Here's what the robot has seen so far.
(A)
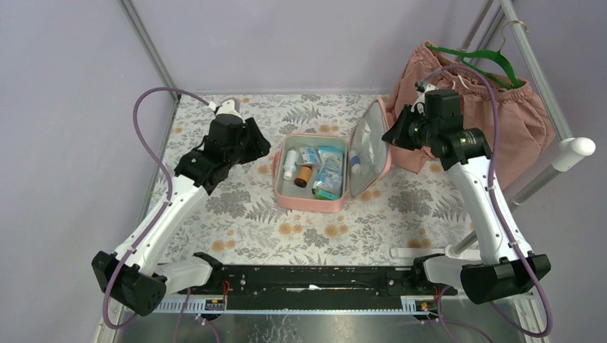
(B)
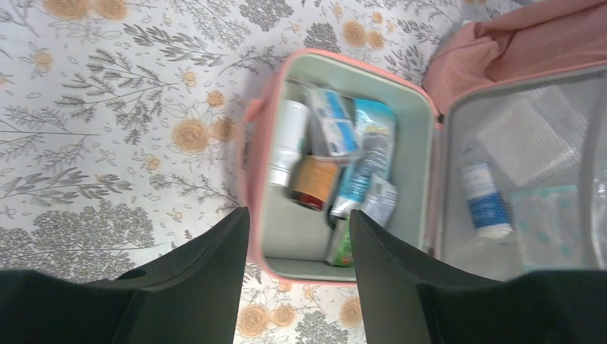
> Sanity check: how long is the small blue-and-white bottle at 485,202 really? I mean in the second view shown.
The maximum extent of the small blue-and-white bottle at 485,202 is roughly 3.3 inches.
